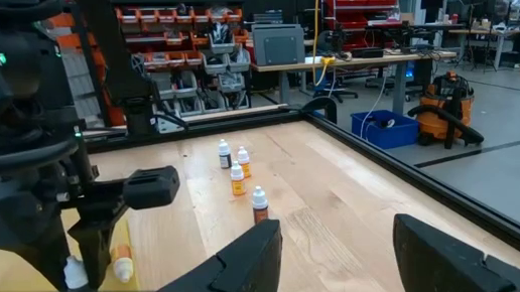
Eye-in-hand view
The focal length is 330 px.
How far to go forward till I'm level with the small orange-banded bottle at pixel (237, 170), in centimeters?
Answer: 33.9cm more.
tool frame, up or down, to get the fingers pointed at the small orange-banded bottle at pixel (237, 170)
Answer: Go down.
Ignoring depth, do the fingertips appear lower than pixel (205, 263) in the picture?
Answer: No.
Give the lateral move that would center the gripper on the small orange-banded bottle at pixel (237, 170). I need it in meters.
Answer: Estimate: 0.110m left.
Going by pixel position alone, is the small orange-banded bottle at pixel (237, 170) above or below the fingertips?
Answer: The small orange-banded bottle at pixel (237, 170) appears above the fingertips in the 2D image.
